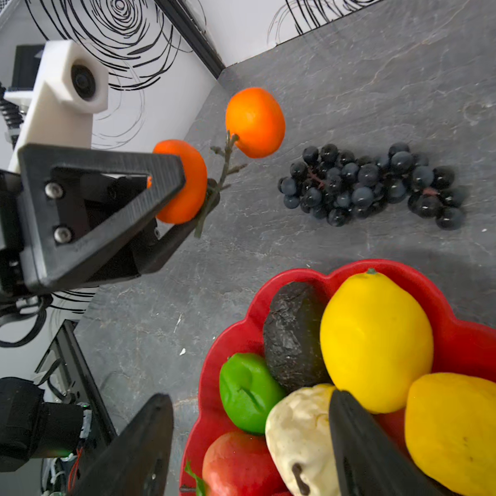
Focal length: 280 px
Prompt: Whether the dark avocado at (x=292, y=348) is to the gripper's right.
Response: yes

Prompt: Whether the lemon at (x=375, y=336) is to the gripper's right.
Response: yes

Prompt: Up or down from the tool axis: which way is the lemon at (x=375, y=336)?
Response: down

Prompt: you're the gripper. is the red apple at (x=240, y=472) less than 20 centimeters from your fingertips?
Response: yes

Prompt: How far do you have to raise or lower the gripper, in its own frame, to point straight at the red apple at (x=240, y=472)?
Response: 12.7 centimeters down

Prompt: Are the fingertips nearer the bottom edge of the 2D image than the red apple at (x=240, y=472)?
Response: no

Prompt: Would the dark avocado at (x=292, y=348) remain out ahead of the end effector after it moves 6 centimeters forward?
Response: yes

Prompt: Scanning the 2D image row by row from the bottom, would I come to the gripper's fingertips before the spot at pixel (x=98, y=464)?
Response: no

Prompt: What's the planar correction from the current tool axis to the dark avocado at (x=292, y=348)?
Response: 3.0 centimeters to the right and 6.7 centimeters down

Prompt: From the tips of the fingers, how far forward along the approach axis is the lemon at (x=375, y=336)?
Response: 6.2 centimeters

